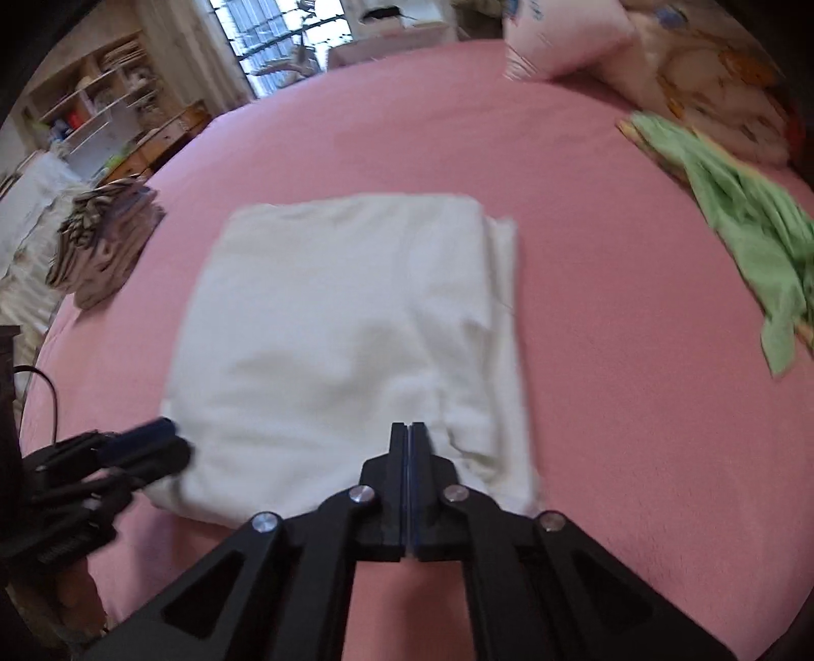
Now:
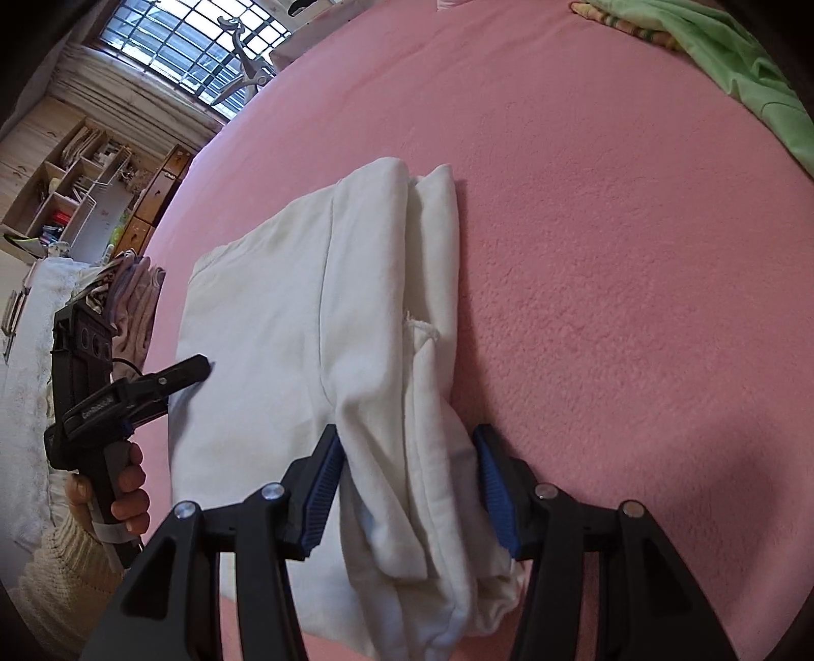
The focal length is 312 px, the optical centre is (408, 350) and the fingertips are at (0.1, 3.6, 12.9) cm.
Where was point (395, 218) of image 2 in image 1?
[483, 243]
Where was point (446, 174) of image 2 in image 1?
[514, 225]
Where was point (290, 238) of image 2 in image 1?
[355, 222]
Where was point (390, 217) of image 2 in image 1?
[481, 242]
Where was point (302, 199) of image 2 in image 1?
[373, 196]
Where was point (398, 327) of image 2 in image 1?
[489, 312]
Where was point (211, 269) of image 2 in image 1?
[259, 219]
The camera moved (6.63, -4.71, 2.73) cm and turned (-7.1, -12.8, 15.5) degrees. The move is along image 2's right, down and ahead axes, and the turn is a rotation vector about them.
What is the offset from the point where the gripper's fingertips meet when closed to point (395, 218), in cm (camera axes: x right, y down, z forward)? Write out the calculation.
Match in image 1: (483, 243)
Lens distortion: small
With the camera's turn undone = (483, 243) rotated by (7.1, 12.8, -15.5) degrees = (526, 159)
Shift in x = 526 - 395 = 131 px
Pixels from centre = 526 - 408 = 118 px
Depth = (focal length × move right - pixels from centre × move ahead) / shift = (312 × 6.63 - 118 × 2.73) / 131 = (2068.56 - 322.14) / 131 = 1746.42 / 131 = 13.3 cm
Right of the camera ≈ -0.6 cm
Down from the camera ≈ -6.1 cm
Offset = (right, down, depth) - fingertips = (-0.6, -6.1, 13.3) - (0.1, 3.6, 12.9) = (-0.7, -9.7, 0.4) cm
Between the fingers? no
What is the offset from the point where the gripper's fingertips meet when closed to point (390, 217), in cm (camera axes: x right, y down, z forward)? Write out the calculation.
Match in image 1: (481, 242)
Lens distortion: small
With the camera's turn undone = (481, 242) rotated by (7.1, 12.8, -15.5) degrees = (523, 159)
Shift in x = 523 - 390 = 133 px
Pixels from centre = 523 - 408 = 115 px
Depth = (focal length × move right - pixels from centre × move ahead) / shift = (312 × 6.63 - 115 × 2.73) / 133 = (2068.56 - 313.95) / 133 = 1754.61 / 133 = 13.2 cm
Right of the camera ≈ -0.8 cm
Down from the camera ≈ -6.0 cm
Offset = (right, down, depth) - fingertips = (-0.8, -6.0, 13.2) - (0.1, 3.6, 12.9) = (-0.9, -9.6, 0.3) cm
Between the fingers? no
